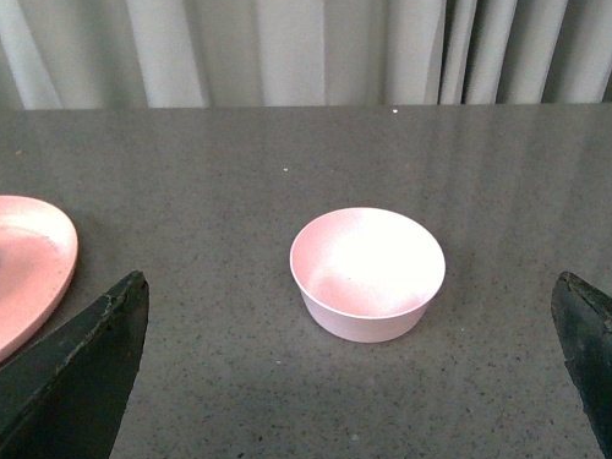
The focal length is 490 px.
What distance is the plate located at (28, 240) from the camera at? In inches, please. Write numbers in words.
Nineteen inches
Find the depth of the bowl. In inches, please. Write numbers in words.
Seventeen inches
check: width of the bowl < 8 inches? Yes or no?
Yes
